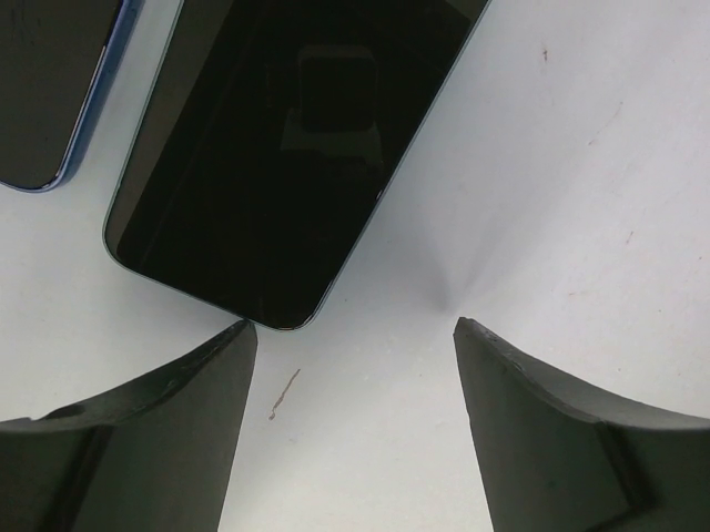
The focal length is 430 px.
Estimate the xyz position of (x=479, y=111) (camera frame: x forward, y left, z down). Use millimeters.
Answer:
(133, -37, -49)

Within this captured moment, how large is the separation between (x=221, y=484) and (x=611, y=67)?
0.168 metres

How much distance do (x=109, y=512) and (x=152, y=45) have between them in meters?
0.112

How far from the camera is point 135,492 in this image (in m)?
0.071

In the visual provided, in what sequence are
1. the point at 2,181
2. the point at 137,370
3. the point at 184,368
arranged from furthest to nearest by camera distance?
the point at 137,370, the point at 2,181, the point at 184,368

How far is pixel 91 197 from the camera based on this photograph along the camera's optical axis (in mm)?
129

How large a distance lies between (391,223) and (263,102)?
5.3 centimetres

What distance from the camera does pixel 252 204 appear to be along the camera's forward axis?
0.429 ft

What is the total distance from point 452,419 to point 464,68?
130 mm

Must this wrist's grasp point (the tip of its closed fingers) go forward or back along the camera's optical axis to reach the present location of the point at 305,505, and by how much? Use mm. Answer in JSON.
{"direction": "forward", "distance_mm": 34}

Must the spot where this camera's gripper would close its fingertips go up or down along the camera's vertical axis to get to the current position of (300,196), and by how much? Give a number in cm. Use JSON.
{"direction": "up", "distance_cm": 4.0}

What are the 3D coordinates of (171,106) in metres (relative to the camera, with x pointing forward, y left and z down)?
(0.119, 0.052, -0.045)

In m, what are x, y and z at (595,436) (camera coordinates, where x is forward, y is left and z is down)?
(0.063, -0.034, 0.024)

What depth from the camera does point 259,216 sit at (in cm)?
13.2

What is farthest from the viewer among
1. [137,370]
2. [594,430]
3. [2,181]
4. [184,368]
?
[137,370]

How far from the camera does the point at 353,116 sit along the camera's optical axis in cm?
12.5

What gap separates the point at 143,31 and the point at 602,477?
0.142m

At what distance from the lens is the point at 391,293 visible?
0.497ft

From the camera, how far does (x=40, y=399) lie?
151 mm

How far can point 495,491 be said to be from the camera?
10.9 cm

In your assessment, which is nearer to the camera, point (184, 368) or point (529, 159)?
point (184, 368)

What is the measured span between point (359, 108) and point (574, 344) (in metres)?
0.121

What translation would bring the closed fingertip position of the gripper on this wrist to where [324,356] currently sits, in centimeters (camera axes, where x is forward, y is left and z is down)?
(0.8, 1.1, 1.4)

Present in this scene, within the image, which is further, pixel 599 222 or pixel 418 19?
pixel 599 222

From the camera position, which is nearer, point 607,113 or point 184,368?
point 184,368

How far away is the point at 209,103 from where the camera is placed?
0.120m

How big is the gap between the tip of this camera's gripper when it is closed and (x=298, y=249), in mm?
32
